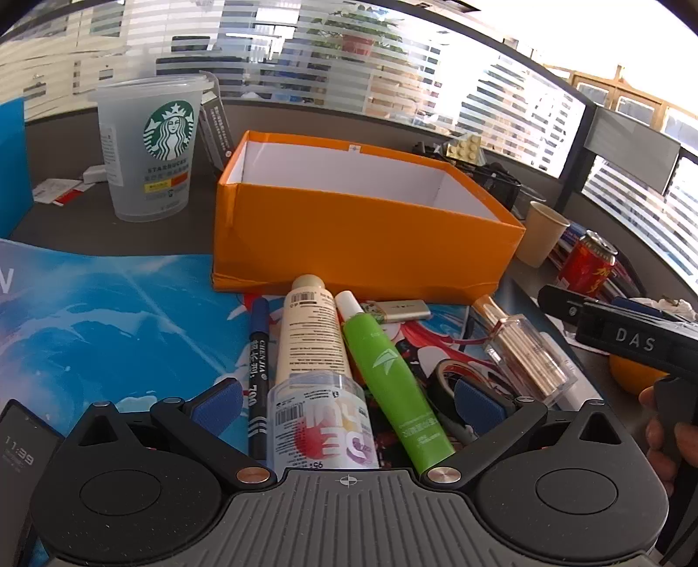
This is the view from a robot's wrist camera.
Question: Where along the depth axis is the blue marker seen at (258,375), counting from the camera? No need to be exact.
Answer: 21 centimeters.

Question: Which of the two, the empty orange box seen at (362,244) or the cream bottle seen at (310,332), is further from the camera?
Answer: The empty orange box.

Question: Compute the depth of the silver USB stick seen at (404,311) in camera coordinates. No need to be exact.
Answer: 29 centimeters.

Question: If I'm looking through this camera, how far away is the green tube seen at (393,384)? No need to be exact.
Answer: 21 centimeters.

